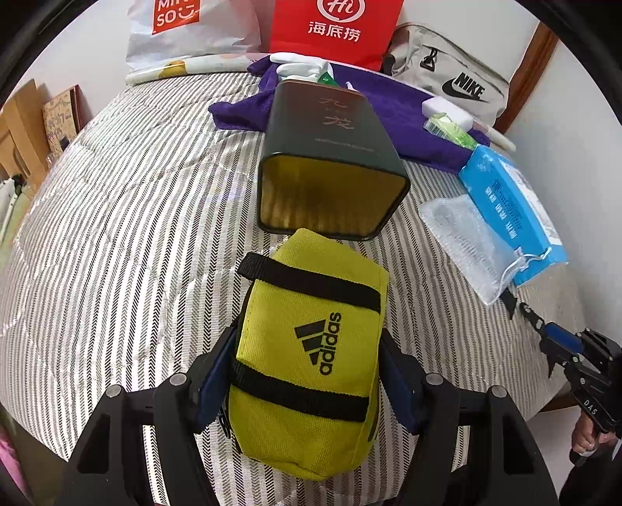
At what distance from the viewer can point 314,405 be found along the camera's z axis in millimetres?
81

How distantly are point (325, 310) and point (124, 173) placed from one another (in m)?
0.211

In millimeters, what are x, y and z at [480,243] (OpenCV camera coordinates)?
(165, -25, 183)

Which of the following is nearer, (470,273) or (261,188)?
(261,188)

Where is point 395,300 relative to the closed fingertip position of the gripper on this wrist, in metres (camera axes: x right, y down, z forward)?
(0.057, -0.015, 0.017)

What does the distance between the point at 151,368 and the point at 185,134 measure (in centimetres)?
21.2

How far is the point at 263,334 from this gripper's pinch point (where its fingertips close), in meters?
0.043

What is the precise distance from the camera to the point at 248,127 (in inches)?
7.84

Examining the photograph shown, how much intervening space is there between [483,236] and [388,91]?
0.979ft

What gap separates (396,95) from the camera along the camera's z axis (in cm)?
31.0

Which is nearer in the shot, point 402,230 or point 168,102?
point 402,230

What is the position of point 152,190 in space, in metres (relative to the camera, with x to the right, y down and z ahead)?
(-0.123, -0.063, 0.153)

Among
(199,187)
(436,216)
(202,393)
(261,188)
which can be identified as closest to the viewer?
(202,393)

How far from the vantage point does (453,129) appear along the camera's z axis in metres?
0.243

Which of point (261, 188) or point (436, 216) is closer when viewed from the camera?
point (261, 188)

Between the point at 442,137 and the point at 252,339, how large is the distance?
34.0 centimetres

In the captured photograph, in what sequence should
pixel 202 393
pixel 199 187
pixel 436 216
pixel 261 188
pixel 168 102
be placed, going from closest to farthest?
1. pixel 202 393
2. pixel 261 188
3. pixel 199 187
4. pixel 436 216
5. pixel 168 102

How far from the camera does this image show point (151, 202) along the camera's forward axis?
148 millimetres

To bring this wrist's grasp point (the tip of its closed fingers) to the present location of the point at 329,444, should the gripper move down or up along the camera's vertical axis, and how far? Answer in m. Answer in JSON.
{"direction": "down", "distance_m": 0.033}

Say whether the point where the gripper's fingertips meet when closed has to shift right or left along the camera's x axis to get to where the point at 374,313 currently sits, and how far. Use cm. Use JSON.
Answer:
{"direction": "right", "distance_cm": 3.0}

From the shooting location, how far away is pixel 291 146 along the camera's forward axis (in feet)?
0.332

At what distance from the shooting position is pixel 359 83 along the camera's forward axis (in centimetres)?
29.7

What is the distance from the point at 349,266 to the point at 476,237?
163 mm

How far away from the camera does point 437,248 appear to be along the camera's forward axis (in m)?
0.175

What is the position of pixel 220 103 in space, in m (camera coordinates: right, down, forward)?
(-0.082, -0.158, 0.175)

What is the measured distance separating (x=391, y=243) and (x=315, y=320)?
101 mm

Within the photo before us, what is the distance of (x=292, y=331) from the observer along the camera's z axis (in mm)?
92
